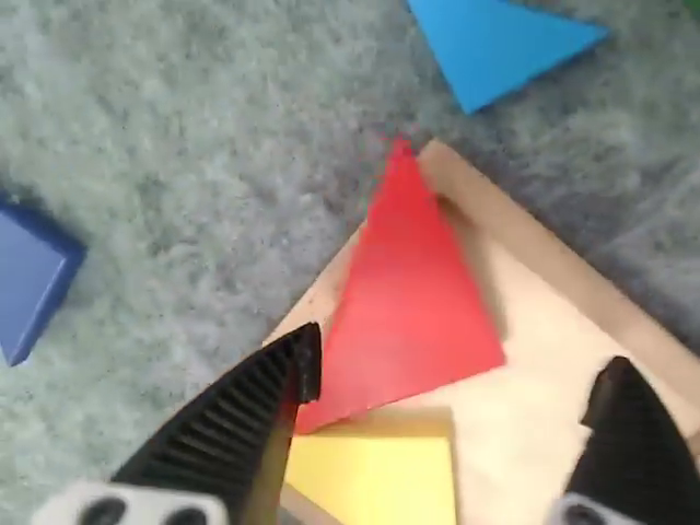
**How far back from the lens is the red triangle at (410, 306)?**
It's about 14.7 cm away.

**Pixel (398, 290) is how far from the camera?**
Approximately 14.6 cm.

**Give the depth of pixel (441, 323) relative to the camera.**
It's 14.6 cm away.

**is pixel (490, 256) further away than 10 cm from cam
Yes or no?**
yes

